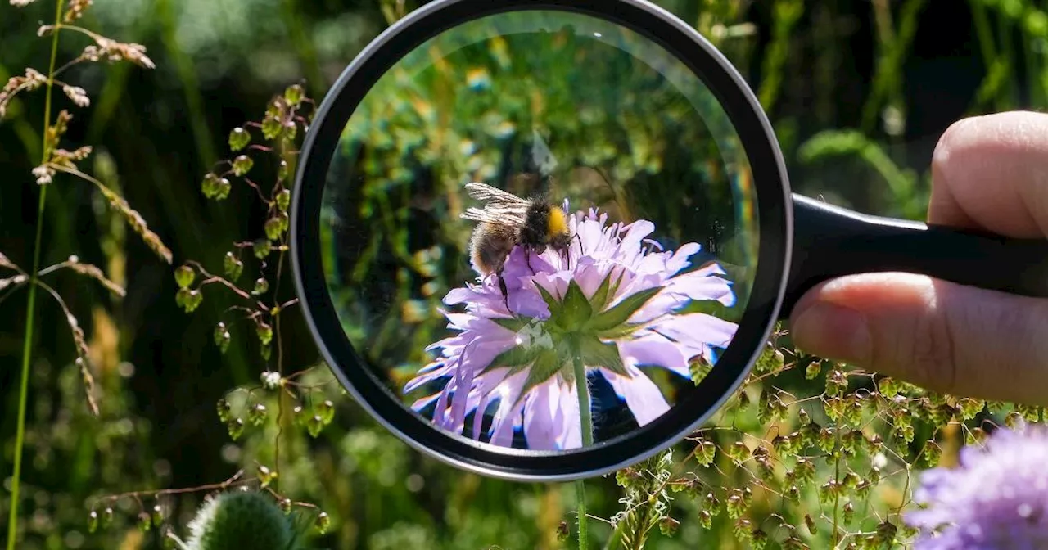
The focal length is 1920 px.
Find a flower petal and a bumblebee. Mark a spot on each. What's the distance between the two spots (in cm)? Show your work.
Flower petal: pixel (654, 354), depth ≈ 23.0 cm
Bumblebee: pixel (512, 228), depth ≈ 23.3 cm
Offset in the image plane ≈ 2.3 cm
Depth offset = 23.3 - 23.0 = 0.3 cm
Distance = √(offset in the image plane² + depth offset²) = √(2.3² + 0.3²) = 2.3 cm
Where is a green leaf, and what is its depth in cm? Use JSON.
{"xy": [624, 309], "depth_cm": 22.7}
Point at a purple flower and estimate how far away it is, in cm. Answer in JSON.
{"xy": [568, 327], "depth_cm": 22.7}
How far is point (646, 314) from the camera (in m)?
0.228
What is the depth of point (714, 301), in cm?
23.2
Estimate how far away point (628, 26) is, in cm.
22.6
